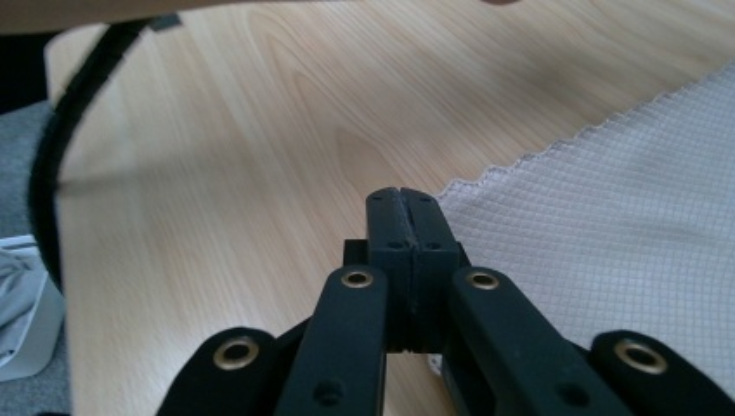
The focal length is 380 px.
Between the surface at column 498, row 370 and the surface at column 247, row 23, what's closest to the camera?

surface at column 498, row 370

Say the depth of the surface at column 630, row 240. Answer in cm. Leave out the unit.

16

Checking: how far is the surface at column 659, row 316 from my camera right now, in cm? Leave out the unit.

13

From this vantage point, how far off is the surface at column 500, row 233, in cm? Leave out the unit.

16

Estimate the camera's range to the surface at column 73, row 181. Answer in cm. Leave out the unit.

19

Work out how far the surface at column 47, row 139 is from the camera's viewpoint. Answer in cm. Leave out the unit.

17

The surface at column 498, row 370 from the surface at column 659, row 316, distance, in cm? Leave out the unit.

11

